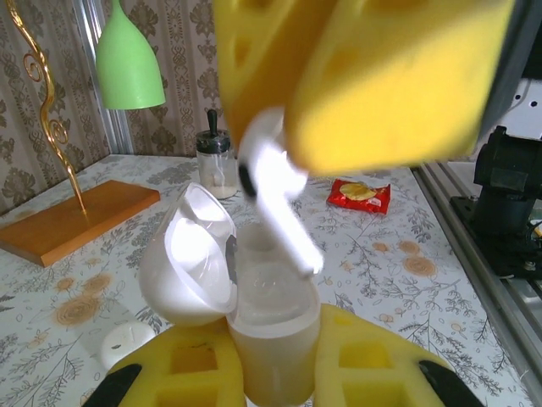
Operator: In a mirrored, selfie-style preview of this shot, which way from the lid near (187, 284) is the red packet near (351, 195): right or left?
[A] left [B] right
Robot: [A]
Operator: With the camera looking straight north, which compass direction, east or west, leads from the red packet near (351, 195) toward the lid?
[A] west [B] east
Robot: [A]
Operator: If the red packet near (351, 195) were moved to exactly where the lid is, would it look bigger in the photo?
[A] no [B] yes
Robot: [B]
